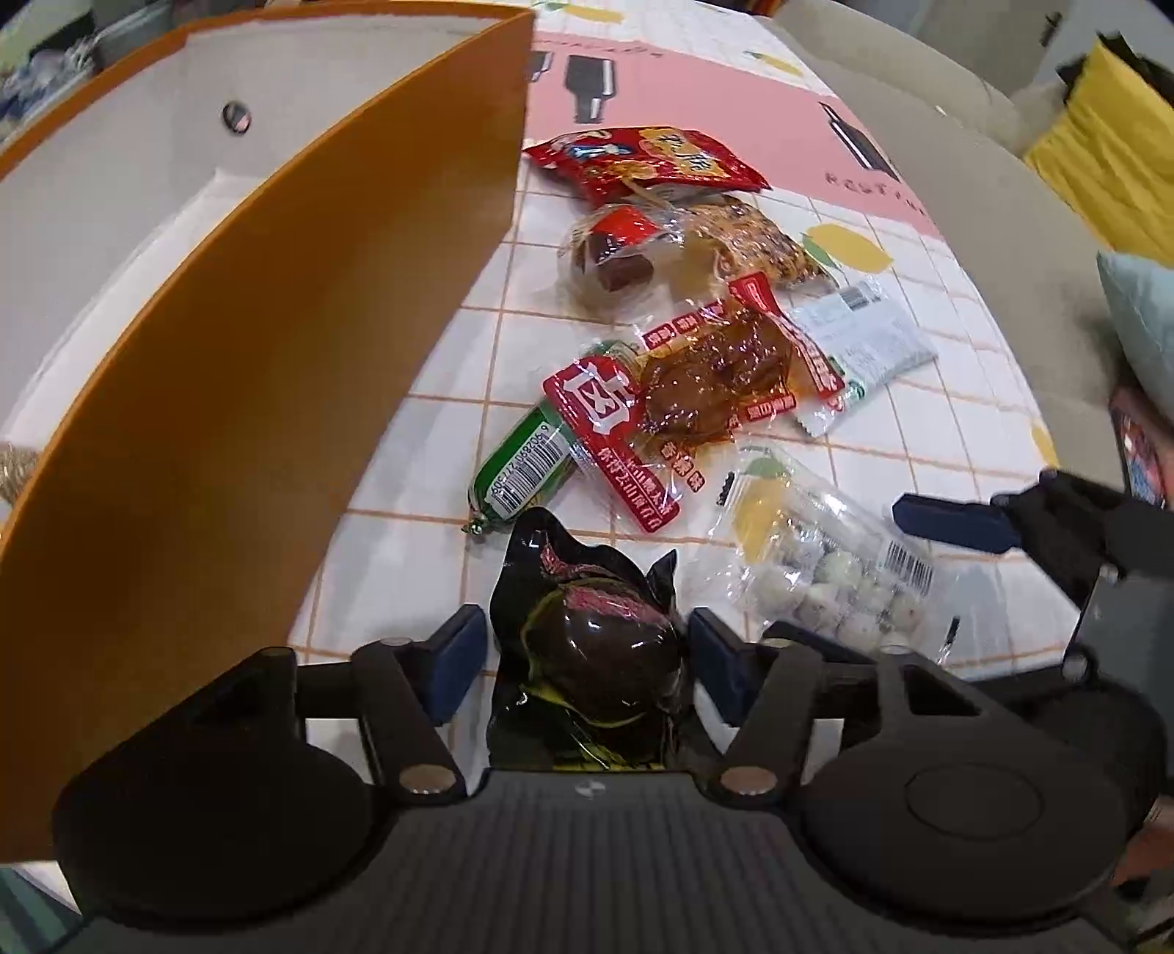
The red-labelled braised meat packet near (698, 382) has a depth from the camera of 19.4 cm.
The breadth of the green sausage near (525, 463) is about 2.2 cm.
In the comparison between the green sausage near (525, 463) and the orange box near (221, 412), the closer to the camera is the orange box.
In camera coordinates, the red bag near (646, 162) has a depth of 25.4 cm.
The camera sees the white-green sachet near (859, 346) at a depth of 24.0 cm.
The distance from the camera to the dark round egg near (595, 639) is 13.0 cm.
